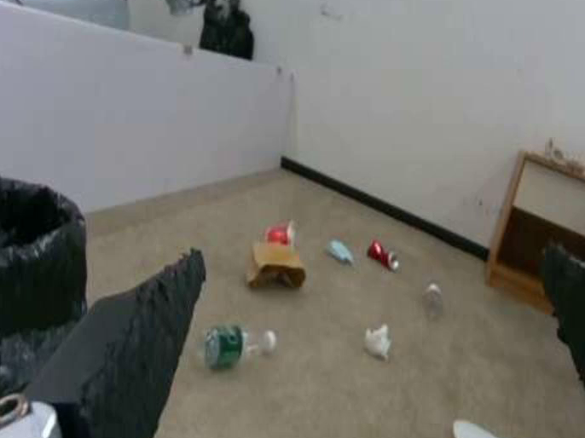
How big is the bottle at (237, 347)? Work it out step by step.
Real size ≈ 17.0 cm
Edge pixels: (199, 347), (275, 347)
Apparent size = 275 - 199 = 76 px
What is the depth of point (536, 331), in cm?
154.6
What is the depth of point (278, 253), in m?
1.184
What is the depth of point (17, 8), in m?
0.927
